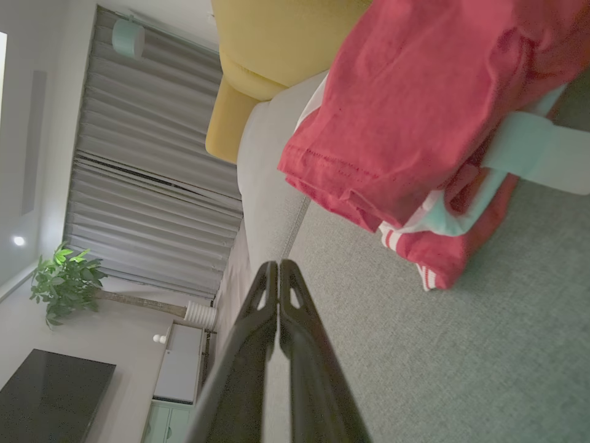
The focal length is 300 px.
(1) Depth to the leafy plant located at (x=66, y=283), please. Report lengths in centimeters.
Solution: Roughly 282.9 cm from the viewpoint.
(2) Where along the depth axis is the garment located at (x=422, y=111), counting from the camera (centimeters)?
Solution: Looks like 13.9 cm.
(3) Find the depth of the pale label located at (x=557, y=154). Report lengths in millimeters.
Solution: Approximately 137 mm.
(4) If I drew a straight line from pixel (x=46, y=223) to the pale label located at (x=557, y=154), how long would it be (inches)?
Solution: Somewhere around 176.9 in.
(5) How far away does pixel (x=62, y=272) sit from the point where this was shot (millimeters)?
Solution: Roughly 2850 mm.
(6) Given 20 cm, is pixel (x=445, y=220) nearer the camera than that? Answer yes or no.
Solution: yes
